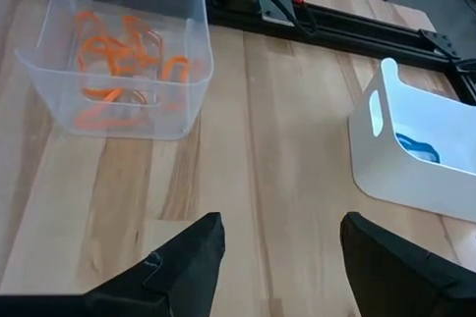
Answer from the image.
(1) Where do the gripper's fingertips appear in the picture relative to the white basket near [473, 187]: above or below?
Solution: below
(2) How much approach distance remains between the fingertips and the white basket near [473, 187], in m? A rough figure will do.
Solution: 0.18 meters
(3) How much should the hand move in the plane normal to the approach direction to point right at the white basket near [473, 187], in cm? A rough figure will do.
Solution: right 20 centimeters, down 6 centimeters
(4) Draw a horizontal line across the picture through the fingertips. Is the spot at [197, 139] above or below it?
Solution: above
